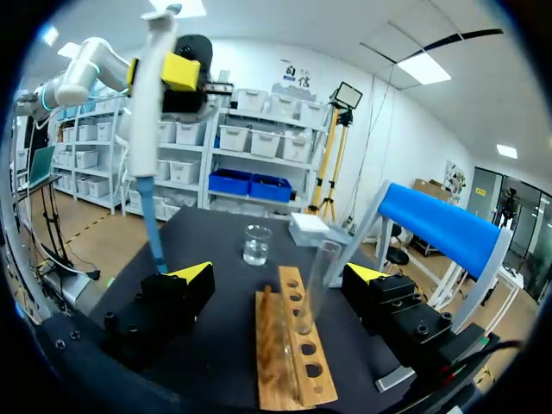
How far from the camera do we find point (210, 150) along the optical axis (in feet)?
5.537

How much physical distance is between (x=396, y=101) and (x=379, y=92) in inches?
14.94

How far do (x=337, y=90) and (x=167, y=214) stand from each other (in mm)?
2114

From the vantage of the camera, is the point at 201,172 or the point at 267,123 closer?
the point at 201,172

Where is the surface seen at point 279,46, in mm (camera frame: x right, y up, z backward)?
(0, 2158, -1848)

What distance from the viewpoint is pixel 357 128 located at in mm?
2308

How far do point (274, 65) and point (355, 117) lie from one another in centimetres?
135.4

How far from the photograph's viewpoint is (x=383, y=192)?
1.105 ft

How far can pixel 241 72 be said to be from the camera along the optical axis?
6.313ft

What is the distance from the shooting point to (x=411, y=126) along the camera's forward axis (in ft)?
7.848

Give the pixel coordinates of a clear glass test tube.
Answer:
(321, 276)

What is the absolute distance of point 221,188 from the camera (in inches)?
68.64

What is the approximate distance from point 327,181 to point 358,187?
545mm

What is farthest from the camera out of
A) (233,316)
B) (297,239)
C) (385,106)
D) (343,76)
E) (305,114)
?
(385,106)

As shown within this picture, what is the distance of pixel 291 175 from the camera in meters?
2.405

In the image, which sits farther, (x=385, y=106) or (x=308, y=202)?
(x=385, y=106)

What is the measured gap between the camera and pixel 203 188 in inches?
70.67

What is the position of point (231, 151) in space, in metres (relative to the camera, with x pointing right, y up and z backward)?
(-0.472, 0.490, -1.695)
